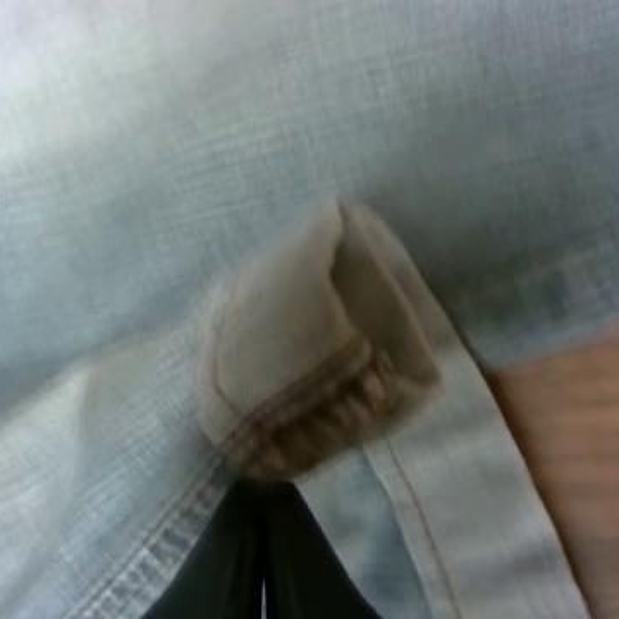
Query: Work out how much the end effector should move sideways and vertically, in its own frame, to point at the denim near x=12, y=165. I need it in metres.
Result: 0.075 m left and 0.041 m up
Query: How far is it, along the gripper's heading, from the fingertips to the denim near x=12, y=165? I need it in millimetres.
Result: roughly 96 mm
